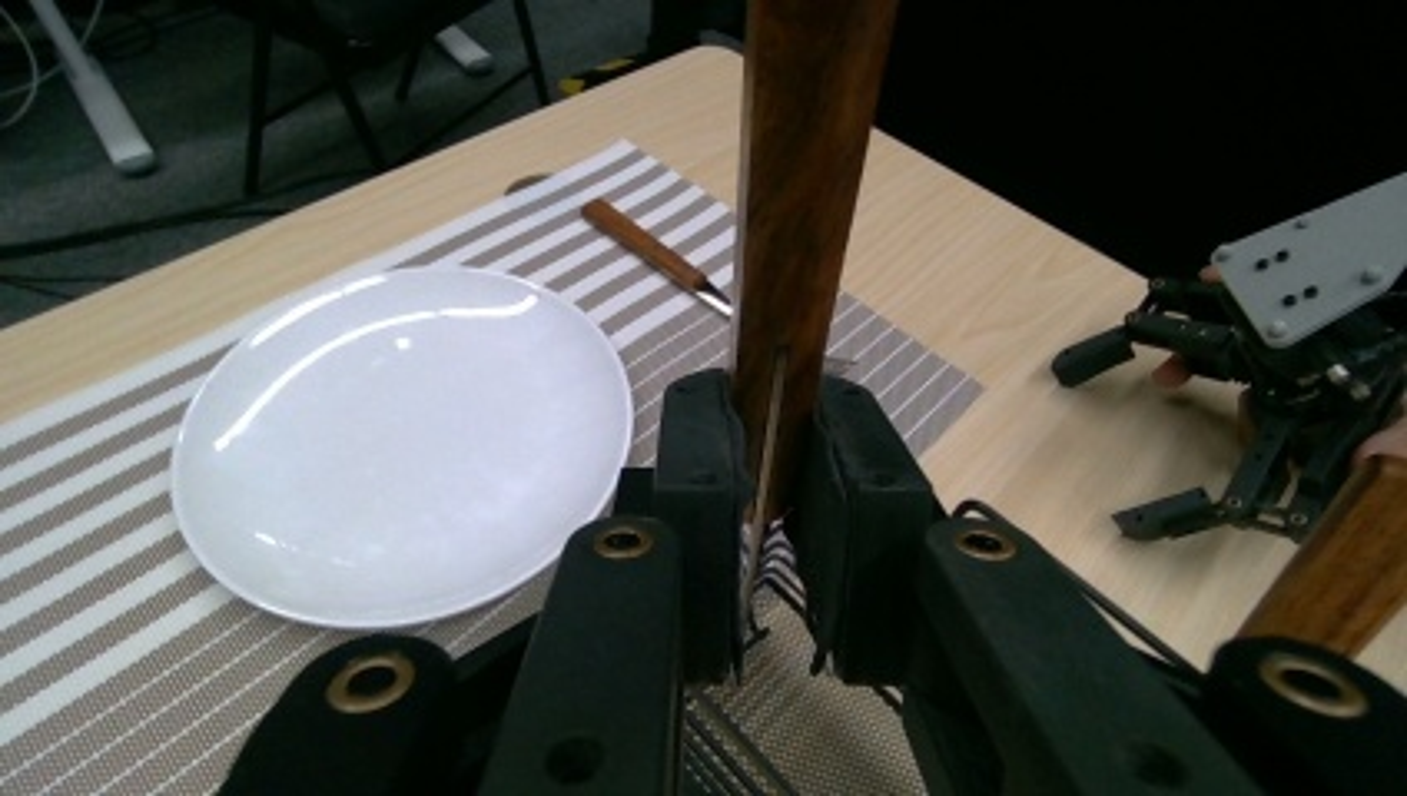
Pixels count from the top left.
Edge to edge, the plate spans 19.7 centimetres.
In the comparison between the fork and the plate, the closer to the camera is the plate.
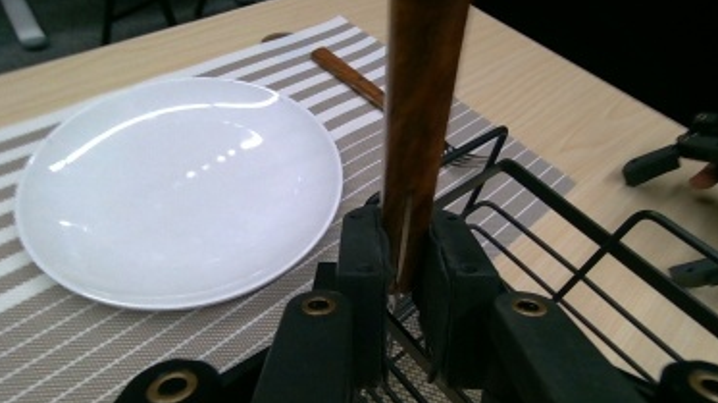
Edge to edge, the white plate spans 19.6 centimetres.
